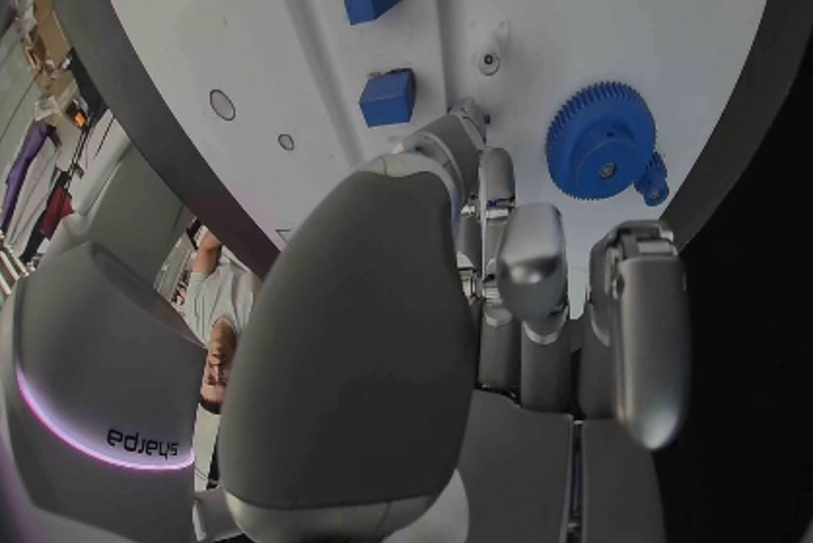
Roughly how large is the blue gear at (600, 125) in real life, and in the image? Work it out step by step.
Physical span ≈ 5.1 cm
Endpoints: (600, 84), (600, 197)
Span in pixels = 197 − 84 = 113 px
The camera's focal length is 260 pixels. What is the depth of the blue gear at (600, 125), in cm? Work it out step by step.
Depth = focal length × physical span ÷ span in pixels = 260 × 5.1 ÷ 113 = 11.7 cm
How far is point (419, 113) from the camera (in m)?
0.129
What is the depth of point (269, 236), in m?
0.269
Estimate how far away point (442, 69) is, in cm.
11.0
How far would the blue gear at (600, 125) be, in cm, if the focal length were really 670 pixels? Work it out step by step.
Depth = focal length × physical span ÷ span in pixels = 670 × 5.1 ÷ 113 = 30.2 cm
